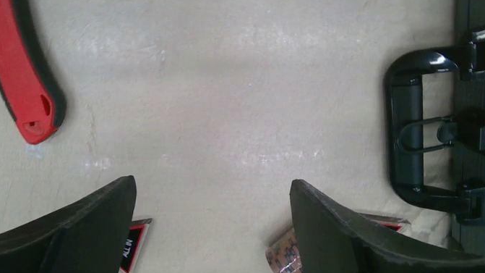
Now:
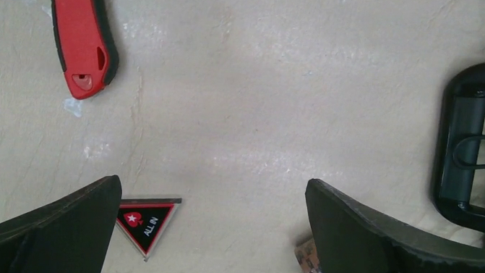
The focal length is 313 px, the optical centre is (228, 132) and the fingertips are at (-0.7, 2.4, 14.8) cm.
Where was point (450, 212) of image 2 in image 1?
[409, 195]
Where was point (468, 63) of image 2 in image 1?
[400, 52]
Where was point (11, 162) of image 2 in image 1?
out of view
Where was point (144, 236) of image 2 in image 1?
[123, 258]
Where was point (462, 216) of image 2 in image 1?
[420, 198]
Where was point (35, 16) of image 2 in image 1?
out of view
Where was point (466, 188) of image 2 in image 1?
[418, 172]
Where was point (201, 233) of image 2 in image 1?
[176, 247]
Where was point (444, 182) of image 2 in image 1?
[397, 168]
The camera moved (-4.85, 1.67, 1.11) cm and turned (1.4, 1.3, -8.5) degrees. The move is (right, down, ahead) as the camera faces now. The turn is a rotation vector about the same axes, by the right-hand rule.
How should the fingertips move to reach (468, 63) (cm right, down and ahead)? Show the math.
Same point in image 1: (400, 52)
Lens distortion: small
Corrected for the turn = (400, 52) rotated by (-1.4, -1.3, 8.5) degrees = (399, 86)
Parallax in x = 399 - 468 = -69 px
Pixels from centre = 399 - 228 = 171 px
Depth = (focal length · move right - pixels from centre · move ahead) / parallax = (313 · (-4.85) - 171 · 1.11) / (-69) = (-1518.05 - 189.81) / (-69) = -1707.86 / (-69) = 24.8 cm
Right of the camera ≈ 19.3 cm
Down from the camera ≈ -5.5 cm
Offset = (right, down, depth) - fingertips = (19.3, -5.5, 24.8) - (-0.7, 2.4, 14.8) = (20.0, -7.9, 10.0) cm
If I closed now, would that point be between the fingertips? no
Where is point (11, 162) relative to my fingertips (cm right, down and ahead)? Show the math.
Same point in image 1: out of view, so can't triangulate
Depth by eye ≈ 26.4 cm
Right of the camera ≈ -18.5 cm
Down from the camera ≈ 2.6 cm
Offset = (right, down, depth) - fingertips = (-18.5, 2.6, 26.4) - (-0.7, 2.4, 14.8) = (-17.8, 0.2, 11.6) cm
If I closed now, would that point be between the fingertips? no
